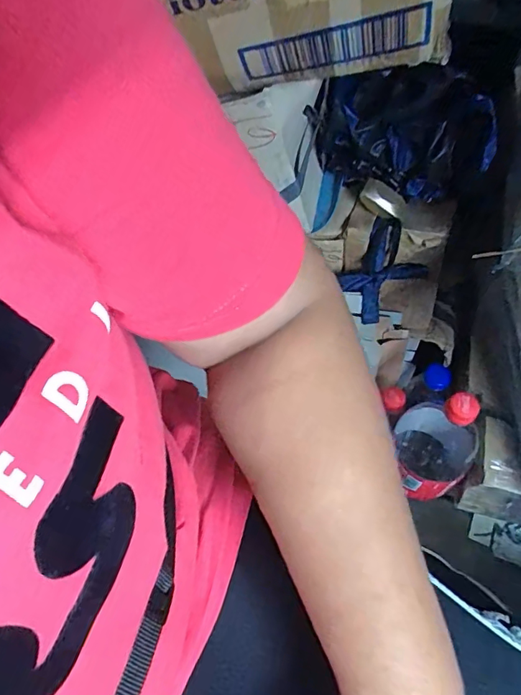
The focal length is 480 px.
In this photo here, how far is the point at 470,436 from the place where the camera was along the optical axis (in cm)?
59.8

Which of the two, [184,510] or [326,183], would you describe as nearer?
[184,510]

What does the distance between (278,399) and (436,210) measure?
0.398 metres

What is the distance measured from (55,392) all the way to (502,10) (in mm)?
776

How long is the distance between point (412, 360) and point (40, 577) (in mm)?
590

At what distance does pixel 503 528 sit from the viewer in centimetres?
68.8

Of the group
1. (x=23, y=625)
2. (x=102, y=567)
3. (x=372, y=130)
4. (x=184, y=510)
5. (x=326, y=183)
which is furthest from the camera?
(x=326, y=183)

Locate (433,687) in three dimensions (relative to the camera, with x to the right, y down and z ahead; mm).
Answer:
(68, 134, 188)

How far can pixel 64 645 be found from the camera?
139mm

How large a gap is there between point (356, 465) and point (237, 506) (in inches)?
4.16

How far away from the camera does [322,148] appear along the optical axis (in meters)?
0.587

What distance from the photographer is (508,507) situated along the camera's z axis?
1.843 ft

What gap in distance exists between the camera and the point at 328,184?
0.578m

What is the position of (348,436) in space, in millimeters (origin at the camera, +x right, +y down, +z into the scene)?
(40, 41, 218)

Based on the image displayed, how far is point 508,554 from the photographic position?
682mm

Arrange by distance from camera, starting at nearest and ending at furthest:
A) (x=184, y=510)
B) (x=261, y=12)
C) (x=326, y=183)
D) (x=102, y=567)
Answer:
(x=102, y=567) < (x=184, y=510) < (x=261, y=12) < (x=326, y=183)

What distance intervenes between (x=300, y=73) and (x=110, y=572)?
1.430 feet

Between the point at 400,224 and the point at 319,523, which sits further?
the point at 400,224

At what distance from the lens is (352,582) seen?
200mm

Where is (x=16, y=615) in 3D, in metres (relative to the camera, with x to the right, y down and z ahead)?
(-0.062, 0.068, 0.121)

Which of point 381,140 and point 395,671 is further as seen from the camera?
point 381,140

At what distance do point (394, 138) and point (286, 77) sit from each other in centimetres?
13.6

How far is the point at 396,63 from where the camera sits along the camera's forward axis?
0.432 meters
